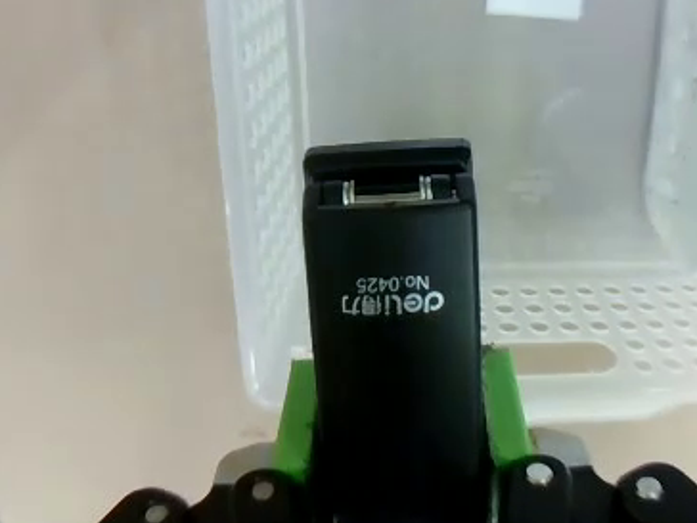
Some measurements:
What's the depth of the surface at x=148, y=311 in this frame? Round it.
~32 cm
Tell me if the surface at x=129, y=54 is nearer to the camera than 10 cm. Write 1 for yes and 0 for no.
0
Of the two, the surface at x=653, y=31 and the surface at x=437, y=280, which one is farther back?
The surface at x=653, y=31
Let me know the depth of the surface at x=267, y=259. Round it.
~23 cm
Range to the surface at x=429, y=182? Round it.
~12 cm
Depth to the surface at x=177, y=163, please. Round it.
~28 cm
